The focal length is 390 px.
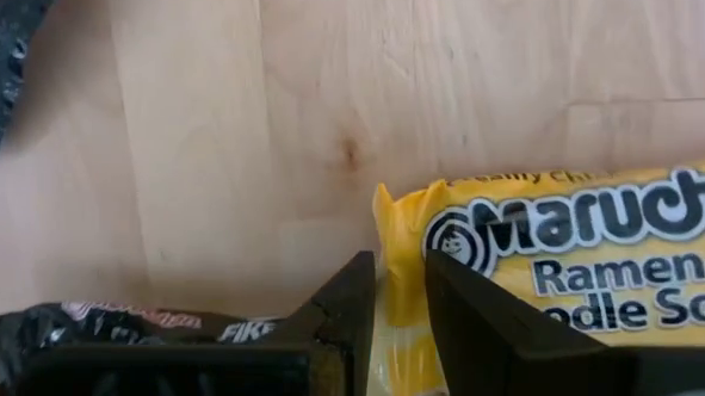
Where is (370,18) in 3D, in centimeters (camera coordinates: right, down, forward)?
(0.5, -5.3, 11.4)

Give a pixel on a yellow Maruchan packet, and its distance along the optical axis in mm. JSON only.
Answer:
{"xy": [586, 263], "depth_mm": 98}

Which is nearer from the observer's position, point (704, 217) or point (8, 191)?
point (704, 217)

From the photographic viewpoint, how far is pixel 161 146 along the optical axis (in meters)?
0.12

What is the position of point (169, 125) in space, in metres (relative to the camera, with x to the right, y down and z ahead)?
(-0.058, -0.023, 0.124)

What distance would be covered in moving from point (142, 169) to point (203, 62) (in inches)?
1.60

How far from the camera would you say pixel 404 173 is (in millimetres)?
121

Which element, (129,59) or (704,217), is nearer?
(704,217)

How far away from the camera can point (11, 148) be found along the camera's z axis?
129 millimetres

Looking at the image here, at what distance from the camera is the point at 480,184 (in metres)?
0.11

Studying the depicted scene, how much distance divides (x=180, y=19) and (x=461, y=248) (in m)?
0.11

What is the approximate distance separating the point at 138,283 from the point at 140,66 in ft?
0.24

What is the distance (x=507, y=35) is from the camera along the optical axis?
0.368 ft

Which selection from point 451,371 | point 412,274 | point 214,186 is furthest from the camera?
point 214,186

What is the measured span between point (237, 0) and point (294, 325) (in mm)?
99

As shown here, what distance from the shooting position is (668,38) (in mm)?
109

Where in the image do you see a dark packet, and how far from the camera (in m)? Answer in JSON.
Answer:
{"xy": [122, 322], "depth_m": 0.107}

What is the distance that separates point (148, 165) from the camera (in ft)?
0.42

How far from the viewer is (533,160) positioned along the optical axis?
118mm
